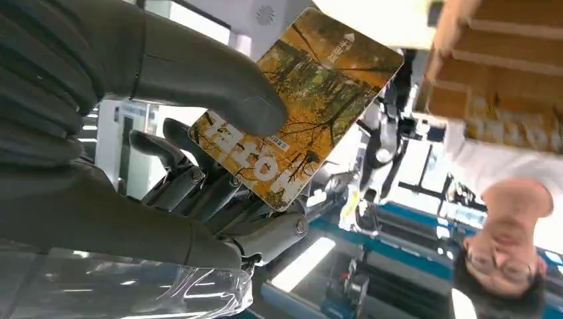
In the actual world, point (391, 166) is how far from point (353, 195)?
A: 0.19 m B: 0.40 m C: 0.87 m
B
In the actual world, point (356, 211) is how far from point (385, 102)?
A: 0.82 m B: 1.34 m C: 0.50 m
A
Say the depth of point (353, 195).
A: 0.94 m B: 2.15 m C: 1.42 m
B
Pick the farther one: point (356, 211) or point (385, 102).
A: point (356, 211) B: point (385, 102)
A
Please report the distance between the lens and point (399, 141).
A: 1.84 m B: 0.44 m C: 0.90 m
A
Tell me the distance from the viewpoint to point (391, 166).
A: 0.93 m B: 1.86 m C: 0.47 m D: 0.23 m
B
